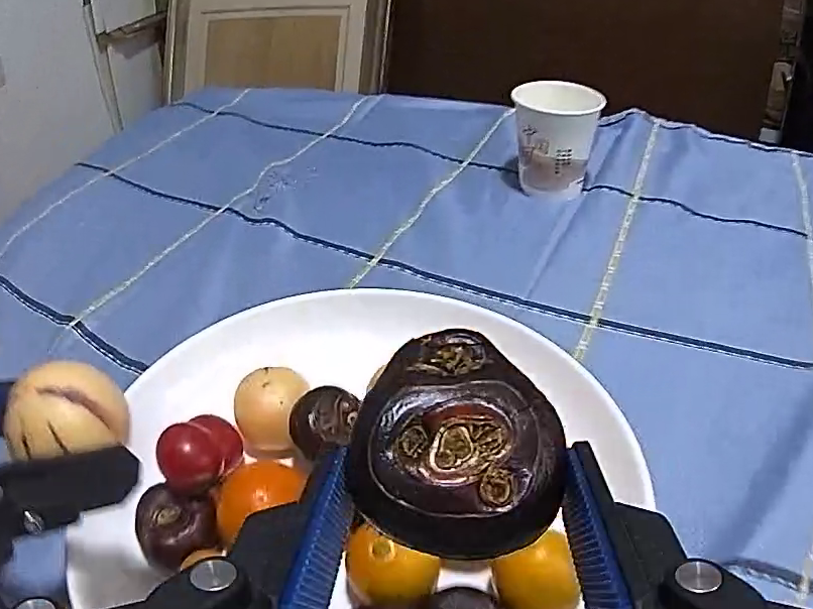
Prompt: If told to leave out the narrower object, which of the small round red cherry tomato at (189, 454) or the paper cup would you keep?
Response: the paper cup

Prompt: Suppose the right arm holds the paper cup and the left arm holds the yellow-orange round fruit at (65, 408), each across its width. Which arm has its fingers closer together, left arm or right arm?
Response: left arm

Prompt: If a divider is placed between the small round red cherry tomato at (189, 454) and the paper cup, on which side of it in the image does the paper cup end up, left or right?
Response: right

Prompt: If the yellow-orange round fruit at (65, 408) stays put and the paper cup is nudged so they touch, which way is the paper cup nudged, right or left, as the camera sees it?
Response: left

Prompt: If the camera swivels sideways, in which direction, right or left, is the small round red cherry tomato at (189, 454) lost before it is ever centred?
Response: right

Prompt: The yellow-orange round fruit at (65, 408) would end up on which side, left or right, if the picture were turned through 360°?
Response: left

